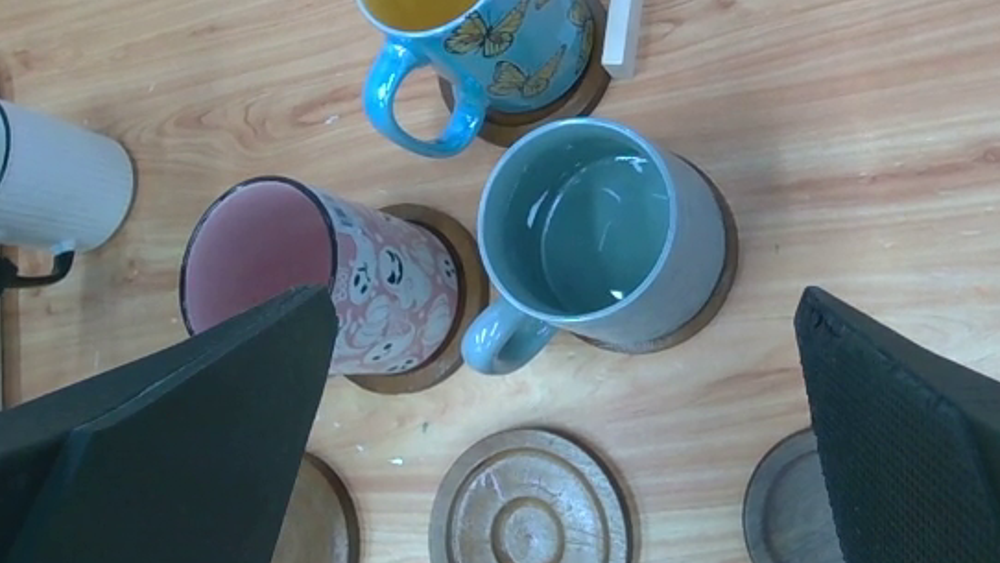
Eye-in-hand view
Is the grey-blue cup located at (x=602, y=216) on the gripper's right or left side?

Right

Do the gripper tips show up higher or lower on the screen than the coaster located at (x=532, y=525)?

Higher

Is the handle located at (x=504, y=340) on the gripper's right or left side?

Left

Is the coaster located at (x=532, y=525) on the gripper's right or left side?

Left

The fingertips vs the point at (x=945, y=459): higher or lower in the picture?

Higher

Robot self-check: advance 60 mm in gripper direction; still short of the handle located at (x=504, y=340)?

Yes

